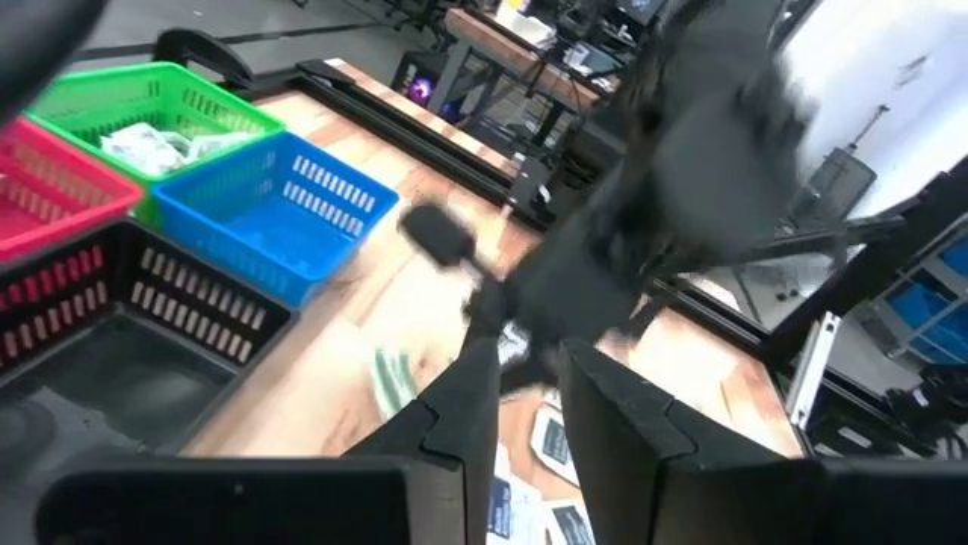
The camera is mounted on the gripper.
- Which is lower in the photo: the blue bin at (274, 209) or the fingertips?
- the fingertips
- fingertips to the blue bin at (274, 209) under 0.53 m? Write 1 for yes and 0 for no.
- 1
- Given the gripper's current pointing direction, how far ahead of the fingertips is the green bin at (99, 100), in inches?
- about 10.9 in
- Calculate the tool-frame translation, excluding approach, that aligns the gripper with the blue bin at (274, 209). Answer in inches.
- left by 7.5 in and down by 1.3 in
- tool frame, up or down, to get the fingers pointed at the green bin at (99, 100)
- up
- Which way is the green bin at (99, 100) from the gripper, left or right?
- left
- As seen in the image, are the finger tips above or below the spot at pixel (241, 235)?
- below
